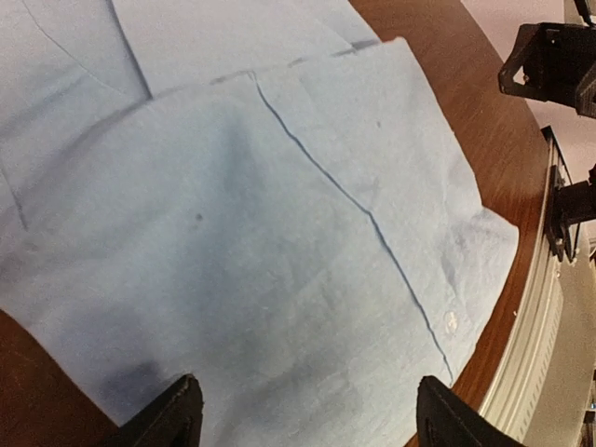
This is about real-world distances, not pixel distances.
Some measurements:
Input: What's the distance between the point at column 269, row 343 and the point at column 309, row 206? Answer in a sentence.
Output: I get 0.064 m.
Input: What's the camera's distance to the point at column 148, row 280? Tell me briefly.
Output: 0.104 m, roughly.
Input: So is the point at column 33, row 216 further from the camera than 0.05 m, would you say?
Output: yes
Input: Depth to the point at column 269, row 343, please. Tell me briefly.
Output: Roughly 0.124 m from the viewpoint.
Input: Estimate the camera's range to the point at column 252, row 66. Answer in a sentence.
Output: I'd say 0.139 m.
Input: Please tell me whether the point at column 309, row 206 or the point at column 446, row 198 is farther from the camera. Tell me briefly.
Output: Farther: the point at column 446, row 198
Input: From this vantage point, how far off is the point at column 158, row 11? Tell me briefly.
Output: 0.120 m, roughly.
